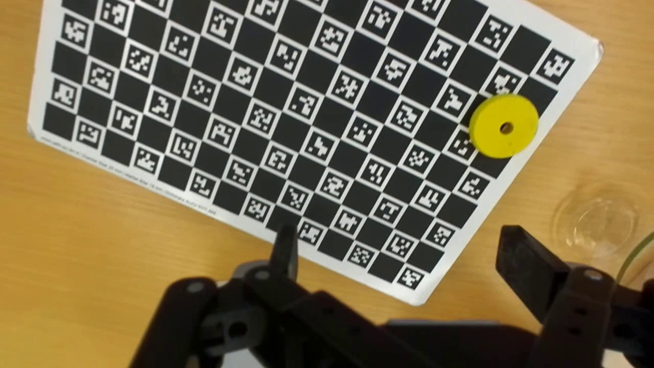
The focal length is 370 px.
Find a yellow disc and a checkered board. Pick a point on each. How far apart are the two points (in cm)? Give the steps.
Yellow disc: at (505, 116), depth ~ 21.5 cm
Checkered board: at (278, 109), depth ~ 23.3 cm
Gap in the image plane ~ 13.2 cm
Depth gap = 23.3 - 21.5 = 1.8 cm
Total distance = sqrt(gap in the image plane**2 + depth gap**2) = sqrt(13.2**2 + 1.8**2) = 13.3 cm
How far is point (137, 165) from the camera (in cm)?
25.4
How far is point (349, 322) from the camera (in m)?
0.087
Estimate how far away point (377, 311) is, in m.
0.292
